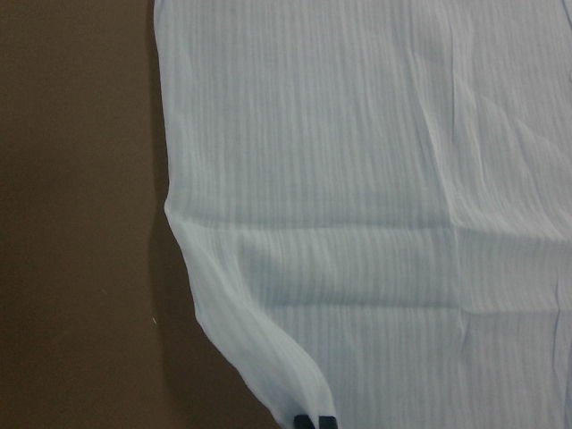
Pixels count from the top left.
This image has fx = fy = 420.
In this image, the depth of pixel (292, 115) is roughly 0.224 metres.
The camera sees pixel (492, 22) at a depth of 0.264 metres.
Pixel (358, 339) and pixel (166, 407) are 0.093 metres apart.
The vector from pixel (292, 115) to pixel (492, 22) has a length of 0.151 metres.
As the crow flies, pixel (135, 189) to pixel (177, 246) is 0.035 metres.
